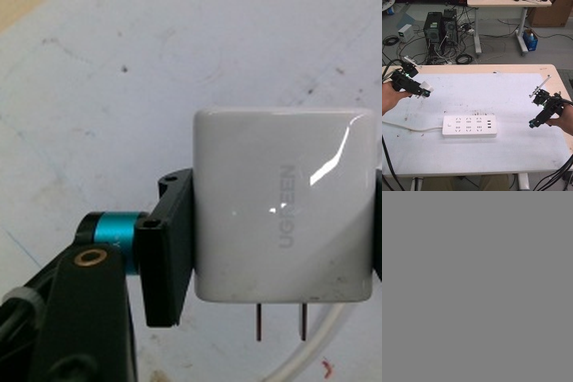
**Say whether the spot at pixel <255, 354> sits closer to the lens than the white UGREEN wall charger at pixel <282, 212> does. Return a boolean.**
False

**Estimate the camera's range to the spot at pixel <16, 29>. (in centimetres)**
About 30.6 cm

**In this picture, how far from the camera is the spot at pixel <2, 253> in centimetres?**
About 26.5 cm

**I want to know how far the spot at pixel <59, 159> is from the camera. (in centimetres)**
About 27.6 cm

**distance the spot at pixel <255, 354> and the white UGREEN wall charger at pixel <282, 212>
(in centimetres)**
About 17.9 cm

**How far back from the lens is the spot at pixel <27, 74> in centimetres?**
About 29.6 cm

**Along the viewing direction, how far away is the spot at pixel <250, 55> in centimetres?**
About 28.0 cm

**what depth is the spot at pixel <45, 40> at
(in centimetres)**
About 30.1 cm

